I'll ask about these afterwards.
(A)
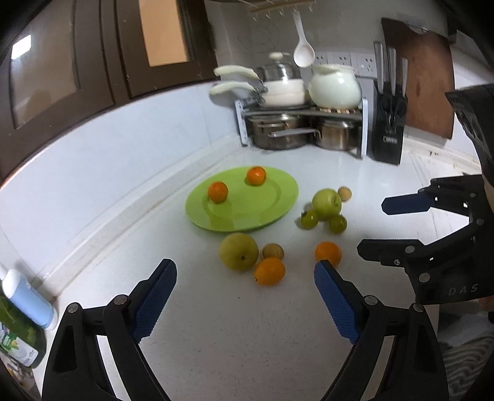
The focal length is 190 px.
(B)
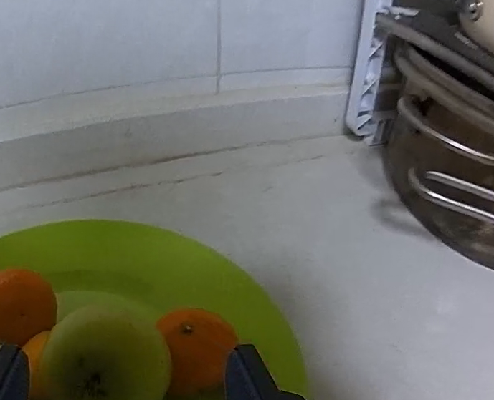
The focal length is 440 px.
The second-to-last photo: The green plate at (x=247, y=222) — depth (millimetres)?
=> 301 mm.
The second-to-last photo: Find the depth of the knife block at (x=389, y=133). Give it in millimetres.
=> Roughly 369 mm.
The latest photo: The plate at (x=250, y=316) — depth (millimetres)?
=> Around 218 mm.
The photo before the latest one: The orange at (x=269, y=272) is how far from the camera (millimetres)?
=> Around 206 mm.
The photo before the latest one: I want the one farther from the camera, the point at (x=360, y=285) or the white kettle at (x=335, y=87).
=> The more distant is the white kettle at (x=335, y=87).
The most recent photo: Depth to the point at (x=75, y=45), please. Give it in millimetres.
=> 281 mm from the camera.
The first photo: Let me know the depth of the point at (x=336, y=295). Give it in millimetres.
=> It's about 78 mm away.
